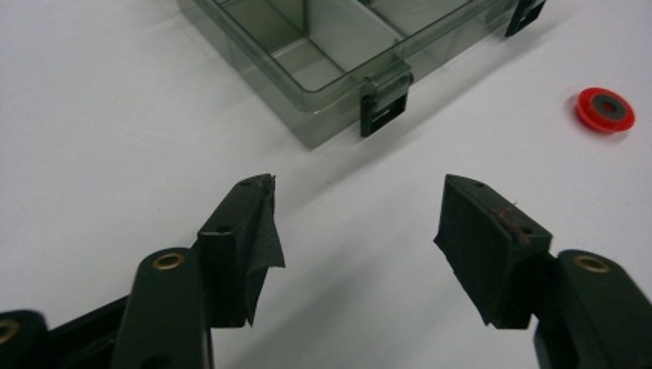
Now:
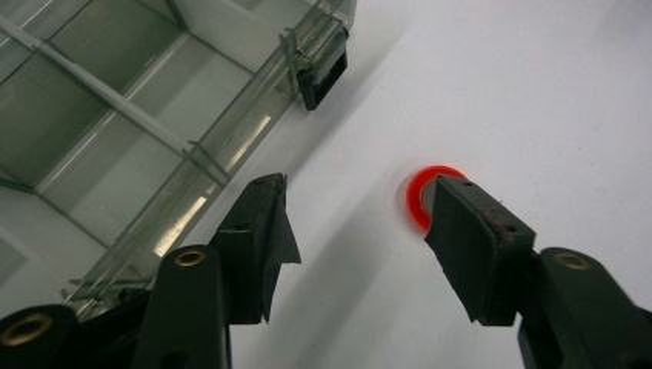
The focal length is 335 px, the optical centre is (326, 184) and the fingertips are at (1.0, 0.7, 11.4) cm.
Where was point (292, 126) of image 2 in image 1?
[491, 46]
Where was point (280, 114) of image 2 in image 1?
[481, 37]
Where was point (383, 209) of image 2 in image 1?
[554, 110]
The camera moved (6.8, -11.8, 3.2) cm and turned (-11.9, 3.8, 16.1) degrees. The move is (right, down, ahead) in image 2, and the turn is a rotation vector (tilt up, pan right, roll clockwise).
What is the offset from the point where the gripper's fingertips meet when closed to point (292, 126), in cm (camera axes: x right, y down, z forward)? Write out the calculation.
In image 1: (491, 46)
Lens distortion: small
With the camera's turn undone = (491, 46) rotated by (11.9, -3.8, -16.1) degrees = (425, -82)
Disparity in y = -82 - 126 = -208 px
Pixels from centre = -82 - 184 = -266 px
Depth = (focal length · move down - pixels from centre · move ahead) / disparity = (335 · (-11.8) - (-266) · 3.2) / (-208) = (-3953 - (-851.2)) / (-208) = -3101.8 / (-208) = 14.9 cm
Right of the camera = (x - centre x) · depth / focal length = (292 - 326) · 14.9 / 335 = -1.5 cm
Down from the camera = (y - centre y) · depth / focal length = (126 - 184) · 14.9 / 335 = -2.6 cm
Offset = (right, down, depth) - fingertips = (-1.5, -2.6, 14.9) - (1.0, 0.7, 11.4) = (-2.5, -3.3, 3.5) cm
Is that point where the fingertips would close? no
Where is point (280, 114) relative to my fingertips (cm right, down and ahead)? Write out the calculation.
In image 1: (481, 37)
Lens distortion: small
With the camera's turn undone = (481, 37) rotated by (11.9, -3.8, -16.1) degrees = (412, -90)
Disparity in y = -90 - 114 = -204 px
Pixels from centre = -90 - 184 = -274 px
Depth = (focal length · move down - pixels from centre · move ahead) / disparity = (335 · (-11.8) - (-274) · 3.2) / (-204) = (-3953 - (-876.8)) / (-204) = -3076.2 / (-204) = 15.1 cm
Right of the camera = (x - centre x) · depth / focal length = (280 - 326) · 15.1 / 335 = -2.1 cm
Down from the camera = (y - centre y) · depth / focal length = (114 - 184) · 15.1 / 335 = -3.2 cm
Offset = (right, down, depth) - fingertips = (-2.1, -3.2, 15.1) - (1.0, 0.7, 11.4) = (-3.1, -3.9, 3.7) cm
Is that point where the fingertips would close? no
